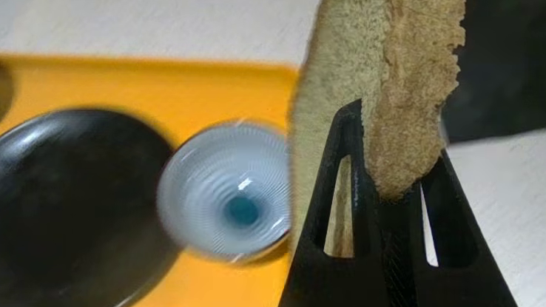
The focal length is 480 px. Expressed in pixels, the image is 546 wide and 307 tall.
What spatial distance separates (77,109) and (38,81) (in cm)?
5.9

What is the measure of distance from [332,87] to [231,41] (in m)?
0.408

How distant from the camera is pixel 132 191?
0.437 metres

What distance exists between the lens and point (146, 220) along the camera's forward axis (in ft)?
1.391

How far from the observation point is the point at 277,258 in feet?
1.360

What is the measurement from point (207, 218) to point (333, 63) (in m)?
0.290

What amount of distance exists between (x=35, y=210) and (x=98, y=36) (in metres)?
0.200

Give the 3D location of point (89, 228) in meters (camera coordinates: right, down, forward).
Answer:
(-0.152, 0.062, 0.426)

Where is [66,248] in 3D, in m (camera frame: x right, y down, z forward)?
(-0.168, 0.077, 0.420)

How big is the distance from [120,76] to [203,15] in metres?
0.114

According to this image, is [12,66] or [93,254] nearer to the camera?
[93,254]

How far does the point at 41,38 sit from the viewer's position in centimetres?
53.5

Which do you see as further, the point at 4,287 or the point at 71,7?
the point at 71,7

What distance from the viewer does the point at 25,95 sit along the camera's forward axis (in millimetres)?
496

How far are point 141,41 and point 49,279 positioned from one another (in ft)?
0.836

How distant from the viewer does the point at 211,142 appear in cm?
39.9

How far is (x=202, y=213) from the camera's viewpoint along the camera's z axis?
0.403m

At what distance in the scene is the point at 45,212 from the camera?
17.12 inches

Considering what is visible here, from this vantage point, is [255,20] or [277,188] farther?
[255,20]

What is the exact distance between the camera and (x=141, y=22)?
0.543m

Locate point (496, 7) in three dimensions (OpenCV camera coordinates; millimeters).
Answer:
(262, -172, 531)
